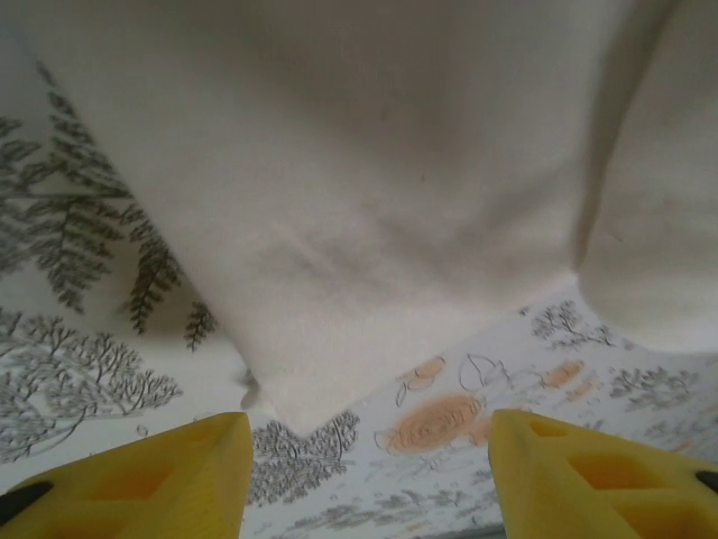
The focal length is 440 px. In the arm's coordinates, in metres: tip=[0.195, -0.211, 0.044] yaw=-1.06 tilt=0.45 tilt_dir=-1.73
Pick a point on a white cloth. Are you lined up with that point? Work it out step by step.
White cloth: at (367, 176)
Where the gripper would land: (333, 339)
Error right in the picture ≈ 0.012 m
Error up in the picture ≈ 0.044 m
Picture right, in the arm's axes = (cos(yaw), sin(yaw)) = (cos(-1.06), sin(-1.06)) = (0.489, -0.872)
Picture up, in the arm's axes = (-sin(yaw), cos(yaw)) = (0.872, 0.489)
Move = error right · picture right + error up · picture up = 0.012 · (0.489, -0.872) + 0.044 · (0.872, 0.489) = (0.044, 0.011) m
New position = tip + move = (0.195, -0.211) + (0.044, 0.011) = (0.239, -0.200) m
Length of the move = √(0.044² + 0.011²) = 0.045 m
Lined up (within 0.02 m)? 0.045 ≥ 0.02, so no
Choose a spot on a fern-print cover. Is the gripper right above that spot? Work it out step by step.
Fern-print cover: at (116, 356)
Where the gripper would land: (333, 339)
Error right in the picture ≈ -0.048 m
Error up in the picture ≈ 0.010 m (measured parallel to the ground, though from here the point appears below the landing spot)
Picture right, in the arm's axes = (cos(yaw), sin(yaw)) = (cos(-1.06), sin(-1.06)) = (0.489, -0.872)
Picture up, in the arm's axes = (-sin(yaw), cos(yaw)) = (0.872, 0.489)
Move = error right · picture right + error up · picture up = -0.048 · (0.489, -0.872) + 0.010 · (0.872, 0.489) = (-0.015, 0.047) m
New position = tip + move = (0.195, -0.211) + (-0.015, 0.047) = (0.180, -0.164) m
Length of the move = √((-0.015)² + 0.047²) = 0.049 m
Lined up (within 0.02 m)? 0.049 ≥ 0.02, so no
